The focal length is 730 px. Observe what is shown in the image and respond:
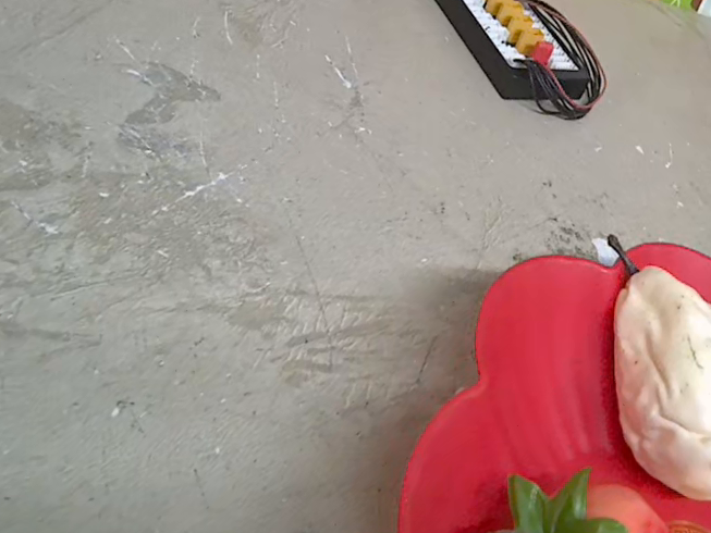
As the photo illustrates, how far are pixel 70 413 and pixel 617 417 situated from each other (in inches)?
7.37

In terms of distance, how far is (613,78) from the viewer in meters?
0.508

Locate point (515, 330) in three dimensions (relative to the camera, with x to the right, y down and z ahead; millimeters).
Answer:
(57, 22, 264)

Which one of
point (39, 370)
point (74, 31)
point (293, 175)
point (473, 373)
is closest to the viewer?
point (39, 370)

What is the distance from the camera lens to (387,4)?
0.474 meters

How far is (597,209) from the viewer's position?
0.402m

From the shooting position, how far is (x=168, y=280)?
1.009 feet

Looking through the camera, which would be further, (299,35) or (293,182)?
(299,35)

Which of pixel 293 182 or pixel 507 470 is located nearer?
pixel 507 470

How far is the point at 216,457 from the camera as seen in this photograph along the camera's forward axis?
26.9 centimetres

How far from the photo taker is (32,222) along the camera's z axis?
310mm

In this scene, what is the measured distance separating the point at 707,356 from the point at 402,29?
0.944 ft

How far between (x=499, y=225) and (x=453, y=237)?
0.030 metres

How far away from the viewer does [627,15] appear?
1.935ft

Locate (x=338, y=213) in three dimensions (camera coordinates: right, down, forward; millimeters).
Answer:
(-5, -23, 349)

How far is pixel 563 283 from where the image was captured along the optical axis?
0.282 meters

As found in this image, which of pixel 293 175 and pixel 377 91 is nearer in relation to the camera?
pixel 293 175

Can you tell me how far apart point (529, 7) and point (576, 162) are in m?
0.133

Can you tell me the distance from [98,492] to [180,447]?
0.023 metres

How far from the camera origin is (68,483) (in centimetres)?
25.7

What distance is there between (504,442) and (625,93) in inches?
13.05

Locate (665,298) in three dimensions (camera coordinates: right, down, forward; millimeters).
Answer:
(119, 14, 271)

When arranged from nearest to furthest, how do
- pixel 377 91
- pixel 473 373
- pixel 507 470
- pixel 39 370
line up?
pixel 507 470 < pixel 39 370 < pixel 473 373 < pixel 377 91
